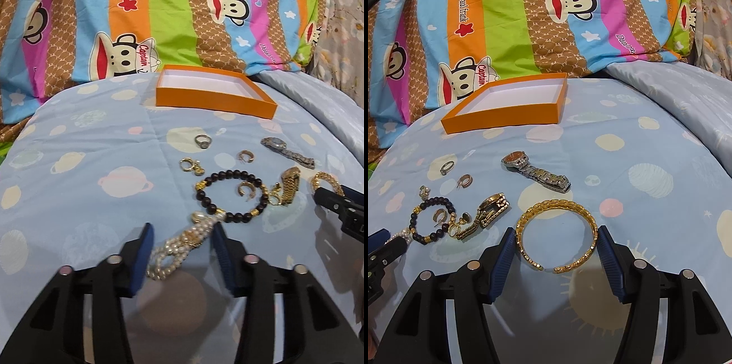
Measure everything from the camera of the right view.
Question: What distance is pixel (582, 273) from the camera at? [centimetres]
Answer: 10.6 centimeters or so.

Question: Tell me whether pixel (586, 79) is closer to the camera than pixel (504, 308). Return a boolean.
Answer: false

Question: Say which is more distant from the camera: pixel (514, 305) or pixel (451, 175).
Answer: Pixel (451, 175), by depth.

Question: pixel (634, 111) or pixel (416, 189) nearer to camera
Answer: Pixel (416, 189) is closest.

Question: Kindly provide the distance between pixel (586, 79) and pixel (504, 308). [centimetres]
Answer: Just about 49.3 centimeters.

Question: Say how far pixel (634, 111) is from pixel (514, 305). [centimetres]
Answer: I'd say 30.7 centimeters.

